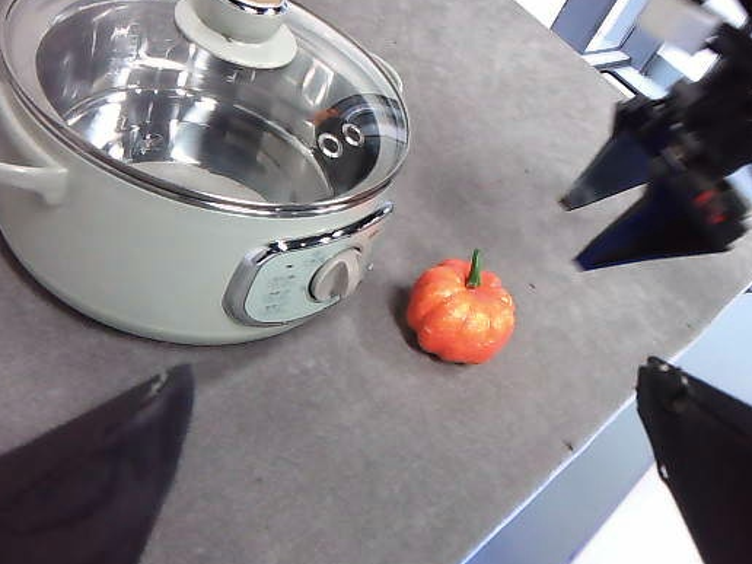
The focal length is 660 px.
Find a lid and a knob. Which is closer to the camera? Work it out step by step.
Lid: pixel (241, 120), depth ≈ 48.4 cm
Knob: pixel (335, 280), depth ≈ 40.1 cm
Comparison: 40.1 < 48.4
Closer: knob
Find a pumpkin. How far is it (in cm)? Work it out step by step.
Pixel: (461, 312)
Edges: (430, 268), (490, 357)
Span in pixels = sqrt((490 - 430)^2 + (357 - 268)^2) = 107 px
Physical span ≈ 8.2 cm
Depth = focal length * physical span / span in pixels = 660 * 8.2 / 107 = 50.6 cm
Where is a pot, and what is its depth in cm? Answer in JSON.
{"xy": [198, 146], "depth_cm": 50.2}
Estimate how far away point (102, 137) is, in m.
0.46
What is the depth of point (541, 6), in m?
1.76
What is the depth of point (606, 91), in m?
1.02
